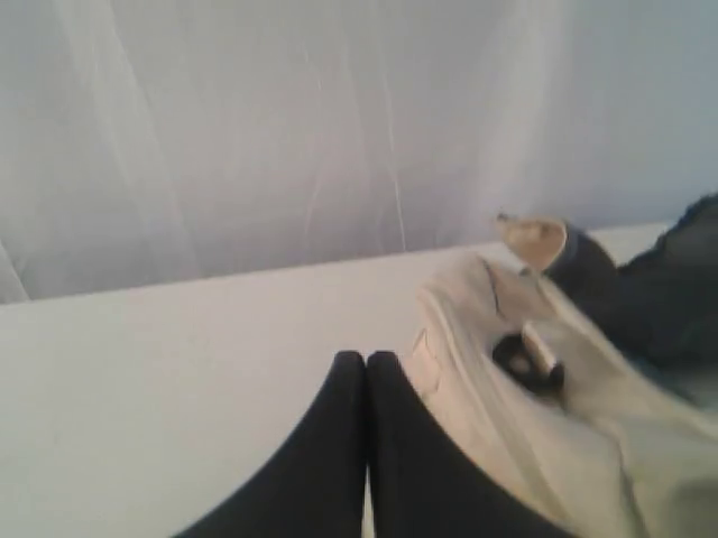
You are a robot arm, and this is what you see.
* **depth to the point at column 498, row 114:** 0.761 metres
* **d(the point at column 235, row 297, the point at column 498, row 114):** 0.436 metres
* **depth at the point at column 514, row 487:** 0.253 metres
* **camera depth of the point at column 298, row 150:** 0.761 metres
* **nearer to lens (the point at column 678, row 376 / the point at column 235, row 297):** the point at column 678, row 376
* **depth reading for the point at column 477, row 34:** 0.714 metres
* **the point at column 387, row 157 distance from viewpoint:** 0.775 metres
